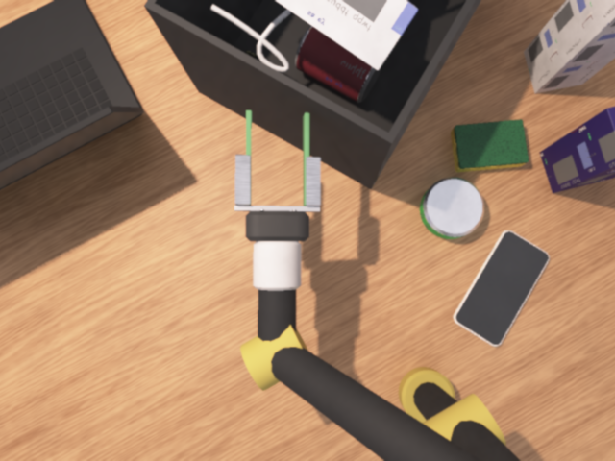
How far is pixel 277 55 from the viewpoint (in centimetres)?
59.2

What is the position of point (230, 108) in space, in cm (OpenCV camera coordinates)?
(-11.4, -18.2, 70.8)

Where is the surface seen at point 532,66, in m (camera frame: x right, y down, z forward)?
(0.334, -0.243, 0.696)

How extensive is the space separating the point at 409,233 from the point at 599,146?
0.848 ft

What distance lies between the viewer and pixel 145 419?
0.667 metres

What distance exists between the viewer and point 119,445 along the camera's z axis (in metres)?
0.664

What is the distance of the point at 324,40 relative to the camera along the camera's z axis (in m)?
0.647

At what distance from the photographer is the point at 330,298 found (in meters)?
0.678

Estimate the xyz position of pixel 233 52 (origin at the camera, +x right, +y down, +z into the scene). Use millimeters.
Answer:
(-77, -186, 497)

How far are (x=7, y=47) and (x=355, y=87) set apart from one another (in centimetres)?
53.3

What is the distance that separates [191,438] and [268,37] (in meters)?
0.594

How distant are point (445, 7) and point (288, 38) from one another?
24.5cm

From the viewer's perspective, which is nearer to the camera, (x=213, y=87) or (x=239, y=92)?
(x=239, y=92)

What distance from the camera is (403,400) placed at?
2.053ft

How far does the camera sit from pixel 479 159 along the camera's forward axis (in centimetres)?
67.0

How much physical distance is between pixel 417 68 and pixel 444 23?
0.084 m

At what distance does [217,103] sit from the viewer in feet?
2.369

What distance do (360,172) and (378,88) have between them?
157 millimetres

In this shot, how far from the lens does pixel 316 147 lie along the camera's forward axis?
64.6 centimetres
